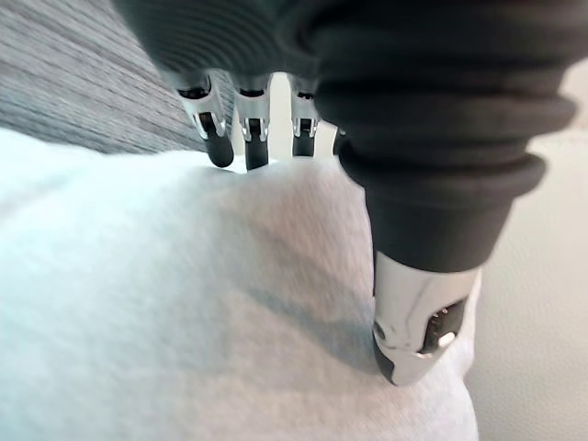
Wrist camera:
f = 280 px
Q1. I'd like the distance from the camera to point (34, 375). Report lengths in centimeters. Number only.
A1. 8.7

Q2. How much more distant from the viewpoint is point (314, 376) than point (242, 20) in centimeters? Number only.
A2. 4.8

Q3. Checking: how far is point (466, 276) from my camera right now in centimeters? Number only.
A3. 6.9

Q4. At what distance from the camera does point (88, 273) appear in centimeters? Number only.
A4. 10.8

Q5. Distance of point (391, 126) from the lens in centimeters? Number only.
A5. 5.2

